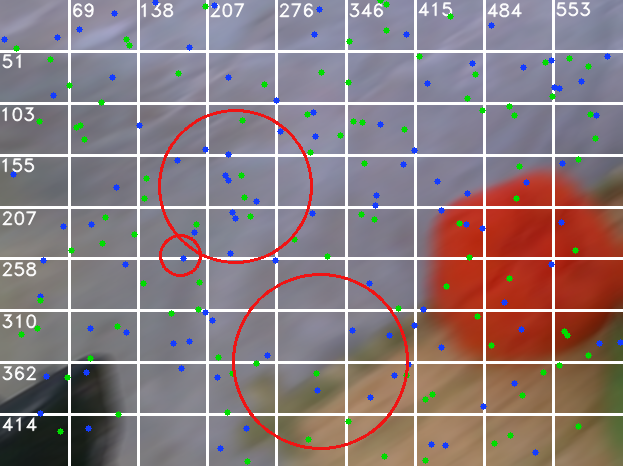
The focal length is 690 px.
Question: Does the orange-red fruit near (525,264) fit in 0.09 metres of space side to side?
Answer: yes

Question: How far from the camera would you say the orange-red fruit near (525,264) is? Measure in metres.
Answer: About 0.205 metres.

